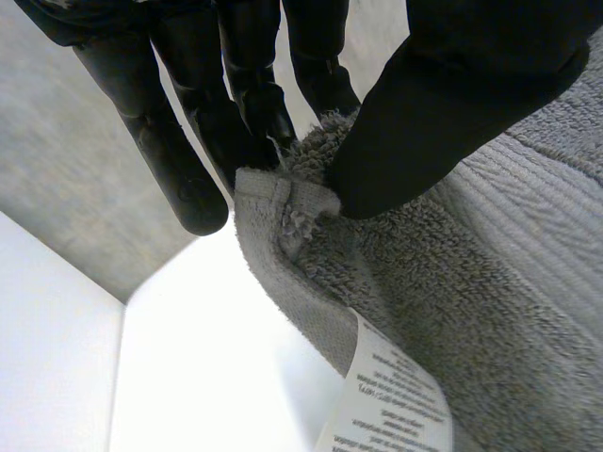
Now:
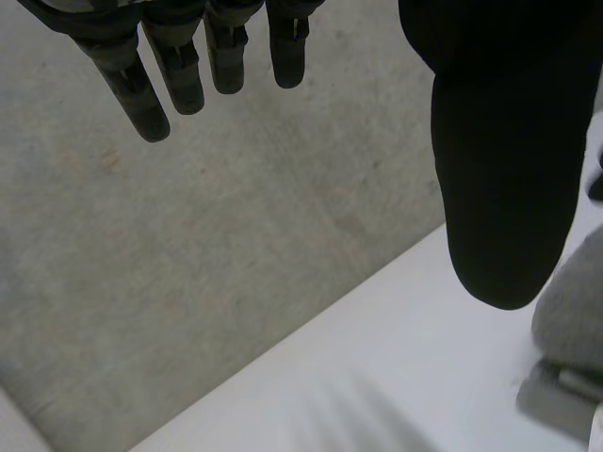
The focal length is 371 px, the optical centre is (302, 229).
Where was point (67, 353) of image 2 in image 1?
[77, 192]
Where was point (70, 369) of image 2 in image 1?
[84, 207]
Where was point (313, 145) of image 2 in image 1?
out of view
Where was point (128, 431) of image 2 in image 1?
[151, 257]
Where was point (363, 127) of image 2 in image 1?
out of view
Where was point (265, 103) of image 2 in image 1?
out of view
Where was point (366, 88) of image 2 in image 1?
out of view
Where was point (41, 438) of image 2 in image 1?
[75, 267]
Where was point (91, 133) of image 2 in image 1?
out of view
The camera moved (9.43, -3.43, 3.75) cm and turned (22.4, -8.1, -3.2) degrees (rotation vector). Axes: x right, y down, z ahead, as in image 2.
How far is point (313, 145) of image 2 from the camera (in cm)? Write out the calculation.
Match in image 1: out of view, so can't triangulate
Depth by eye ≈ 65.7 cm
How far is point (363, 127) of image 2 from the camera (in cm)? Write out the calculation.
Match in image 1: out of view, so can't triangulate
Depth by eye ≈ 67.6 cm
